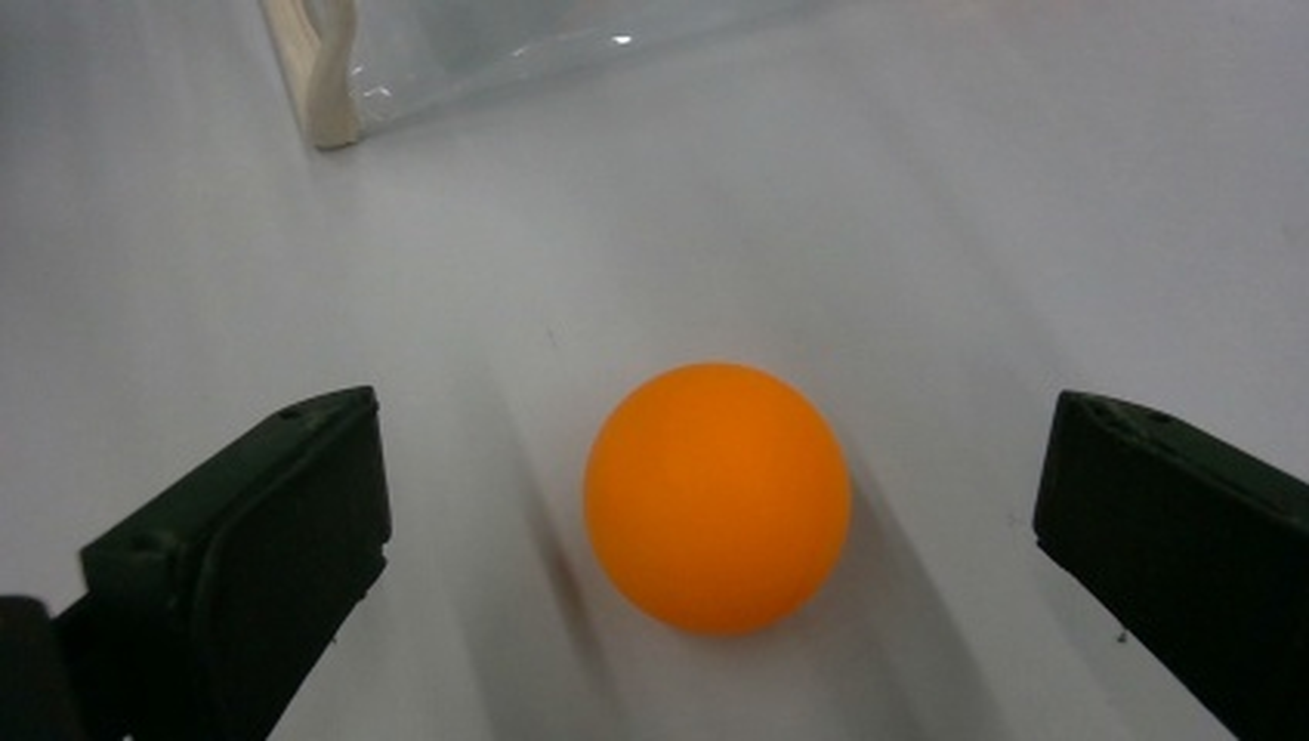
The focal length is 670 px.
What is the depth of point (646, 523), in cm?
8.8
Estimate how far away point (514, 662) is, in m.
0.110
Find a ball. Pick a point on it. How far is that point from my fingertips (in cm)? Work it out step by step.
Where the fingertips would meet: pixel (706, 408), depth ~ 11.2 cm
Ball: pixel (717, 498), depth ~ 8.5 cm
Ahead = object depth - fingertip depth = 8.5 - 11.2 = -2.7 cm
Right of the fingertips ~ -0.1 cm
Down from the fingertips ~ 1.0 cm
Total distance = sqrt(ahead**2 + right**2 + down**2) = sqrt((-2.7)**2 + (-0.1)**2 + 1.0**2) = 2.9 cm
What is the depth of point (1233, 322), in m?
0.135
